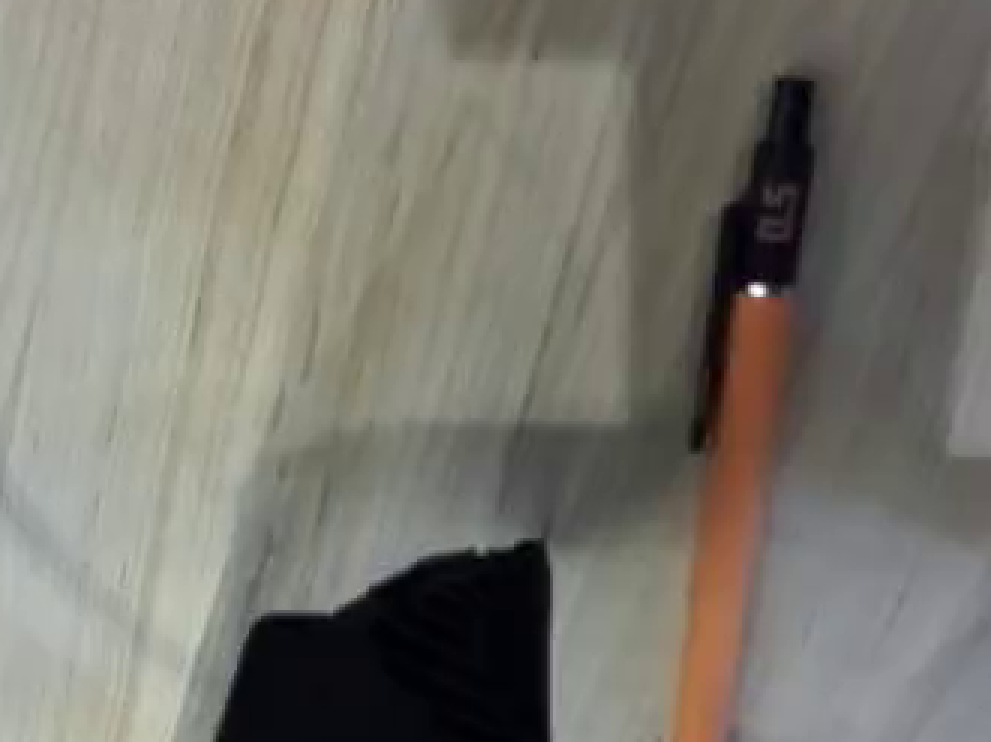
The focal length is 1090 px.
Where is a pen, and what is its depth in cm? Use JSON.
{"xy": [758, 247], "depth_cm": 17.8}
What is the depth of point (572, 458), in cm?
20.4
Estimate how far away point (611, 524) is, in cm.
20.9
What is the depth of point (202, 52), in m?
0.177
